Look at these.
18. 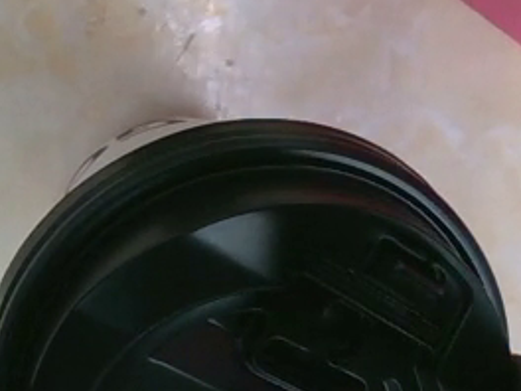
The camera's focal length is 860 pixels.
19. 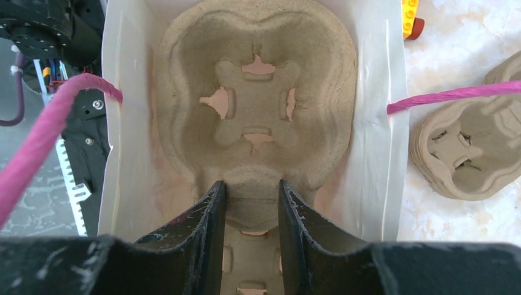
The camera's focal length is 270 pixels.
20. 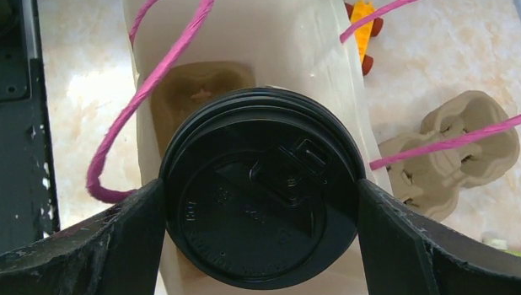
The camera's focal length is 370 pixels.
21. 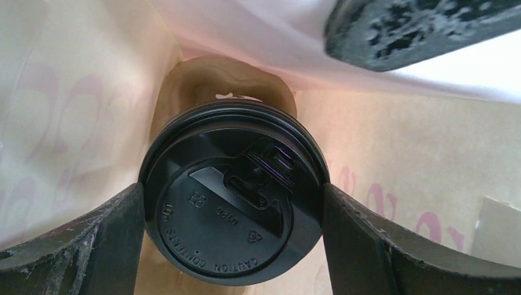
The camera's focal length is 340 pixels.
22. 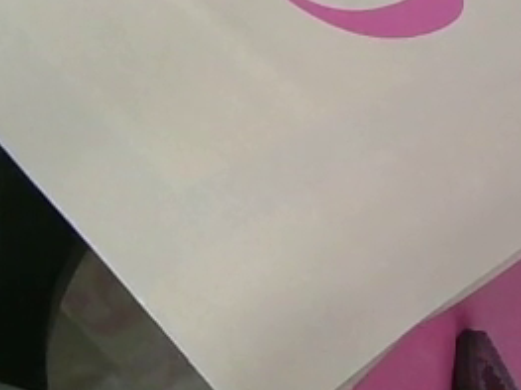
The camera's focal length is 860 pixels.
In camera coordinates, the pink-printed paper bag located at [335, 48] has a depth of 135 mm.
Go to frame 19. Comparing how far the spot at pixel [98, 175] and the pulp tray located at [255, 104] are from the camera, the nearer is the pulp tray located at [255, 104].
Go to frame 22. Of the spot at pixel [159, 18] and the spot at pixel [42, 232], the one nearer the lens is the spot at pixel [159, 18].
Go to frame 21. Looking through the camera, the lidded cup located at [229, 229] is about 140 mm away.
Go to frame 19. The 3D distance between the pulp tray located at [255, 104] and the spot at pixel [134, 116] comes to 69 mm.
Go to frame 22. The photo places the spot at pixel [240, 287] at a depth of 103 mm.
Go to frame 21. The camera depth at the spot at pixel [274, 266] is 145 mm.
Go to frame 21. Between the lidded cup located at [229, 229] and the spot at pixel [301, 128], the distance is 52 mm.
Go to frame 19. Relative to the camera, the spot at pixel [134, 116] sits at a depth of 131 mm.
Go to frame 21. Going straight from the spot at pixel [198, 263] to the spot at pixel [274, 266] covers 32 mm.
